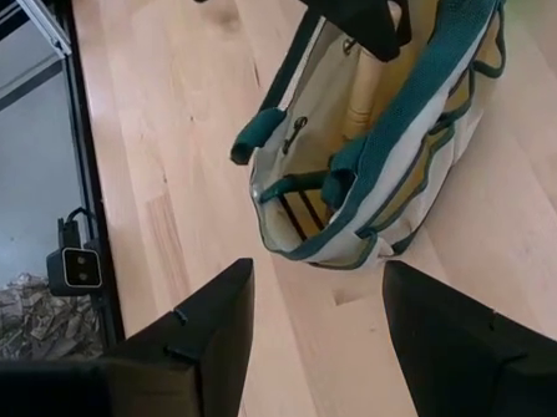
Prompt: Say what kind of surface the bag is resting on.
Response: The bag is resting on a light-coloured wooden tabletop.

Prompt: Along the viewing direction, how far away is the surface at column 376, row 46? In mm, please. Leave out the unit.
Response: 213

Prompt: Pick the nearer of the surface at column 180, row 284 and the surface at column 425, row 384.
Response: surface at column 425, row 384

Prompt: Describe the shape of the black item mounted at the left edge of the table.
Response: It is a boxy, roughly square block with rounded corners.

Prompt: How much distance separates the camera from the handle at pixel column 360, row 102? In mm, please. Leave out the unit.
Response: 225

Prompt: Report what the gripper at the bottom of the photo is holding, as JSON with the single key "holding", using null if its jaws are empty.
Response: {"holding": null}

